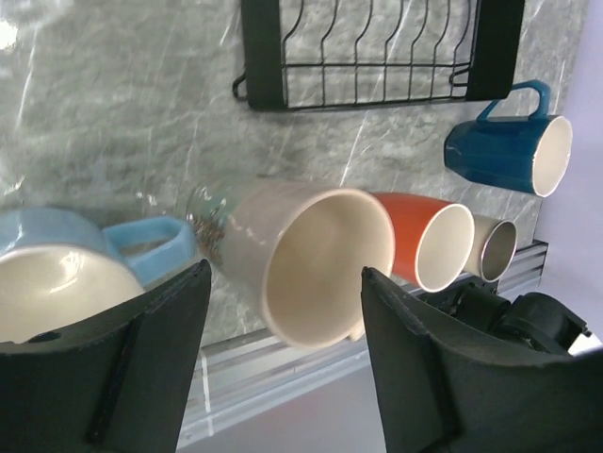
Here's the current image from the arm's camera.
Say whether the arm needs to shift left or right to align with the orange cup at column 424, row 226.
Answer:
Right
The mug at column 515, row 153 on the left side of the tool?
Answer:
No
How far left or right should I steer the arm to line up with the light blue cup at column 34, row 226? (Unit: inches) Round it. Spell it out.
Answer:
Left by five inches
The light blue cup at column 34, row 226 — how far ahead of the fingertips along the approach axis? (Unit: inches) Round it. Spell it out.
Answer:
One inch
